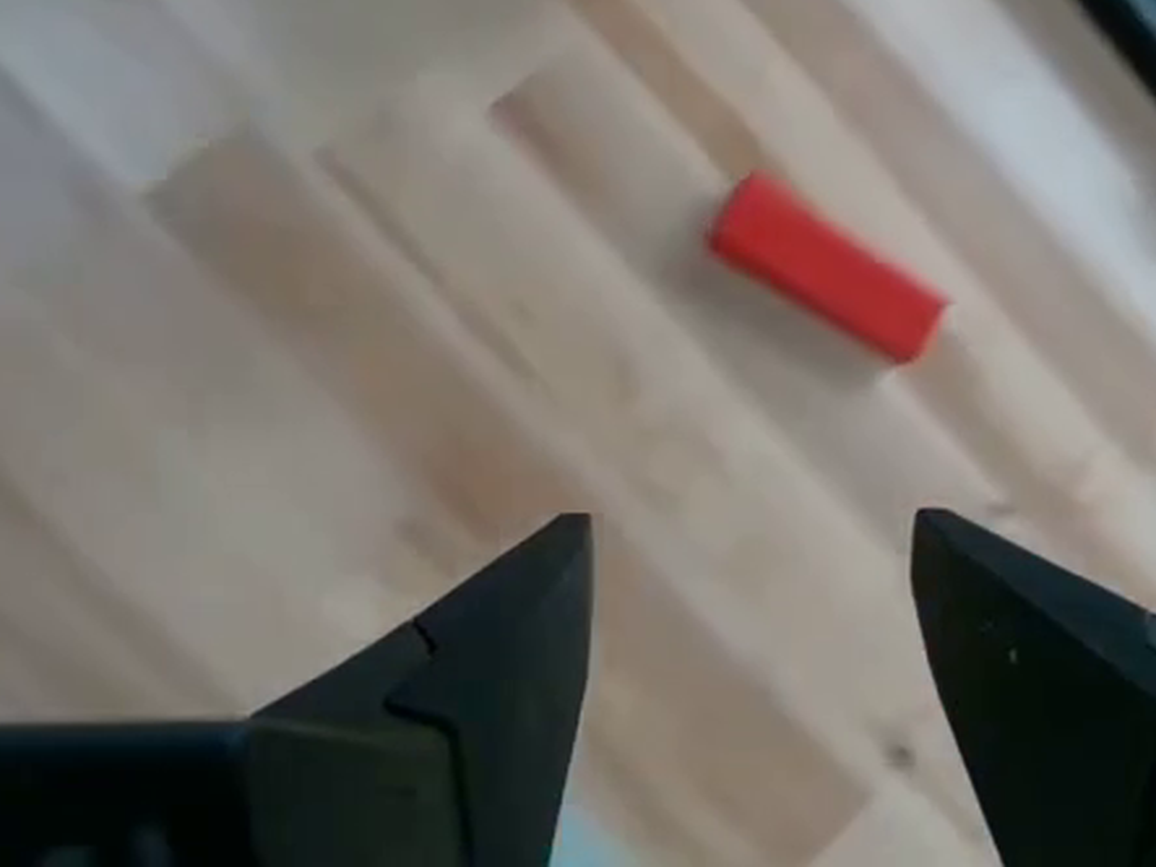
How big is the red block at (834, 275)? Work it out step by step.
True size ≈ 7.9 cm
Endpoints: (725, 203), (931, 340)
Size in the image = sqrt((931 - 725)^2 + (340 - 203)^2) = 247 px
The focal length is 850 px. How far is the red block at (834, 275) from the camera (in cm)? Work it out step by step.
Depth = focal length * true size / size in the image = 850 * 7.9 / 247 = 27.2 cm
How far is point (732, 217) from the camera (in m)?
0.266
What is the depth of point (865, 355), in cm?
29.4
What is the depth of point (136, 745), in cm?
3.6
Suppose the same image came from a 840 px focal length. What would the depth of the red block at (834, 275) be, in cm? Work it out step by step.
Depth = focal length * true size / size in the image = 840 * 7.9 / 247 = 26.9 cm
